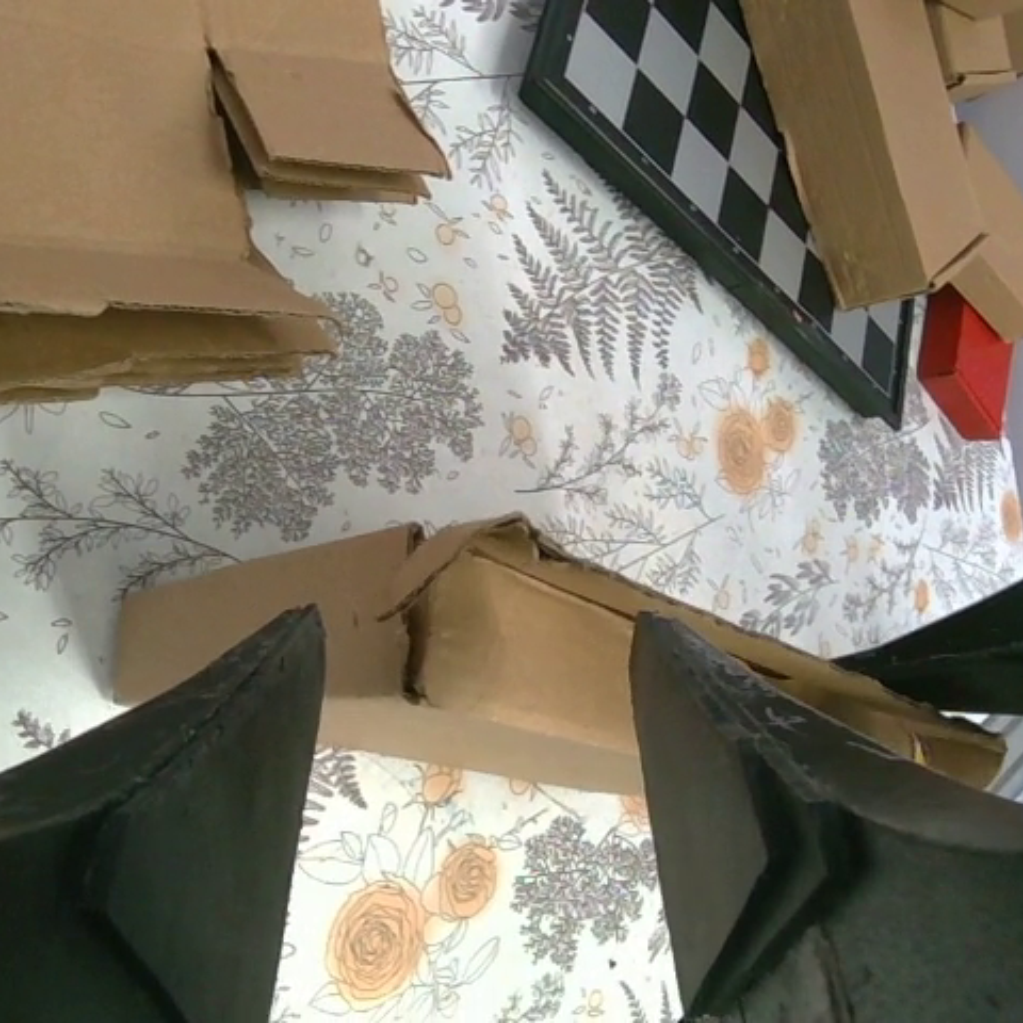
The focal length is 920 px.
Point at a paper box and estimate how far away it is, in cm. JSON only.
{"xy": [968, 356], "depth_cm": 60.9}
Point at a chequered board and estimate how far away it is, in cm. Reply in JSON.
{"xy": [642, 75], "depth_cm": 40.1}
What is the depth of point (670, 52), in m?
0.415
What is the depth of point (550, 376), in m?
0.378
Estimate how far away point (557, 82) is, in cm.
36.2
